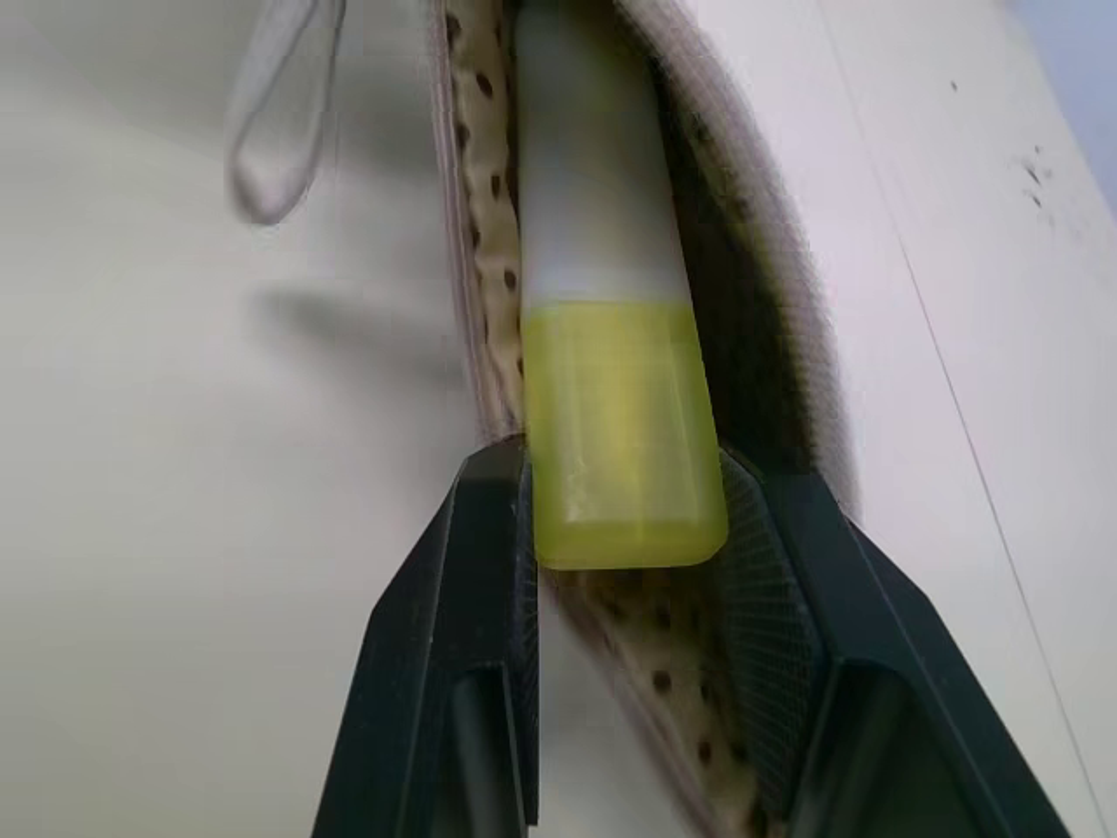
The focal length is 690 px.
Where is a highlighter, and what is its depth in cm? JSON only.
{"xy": [615, 374], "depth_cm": 9.1}
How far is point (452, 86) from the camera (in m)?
0.109
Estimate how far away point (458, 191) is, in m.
0.110
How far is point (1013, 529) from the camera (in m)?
0.286
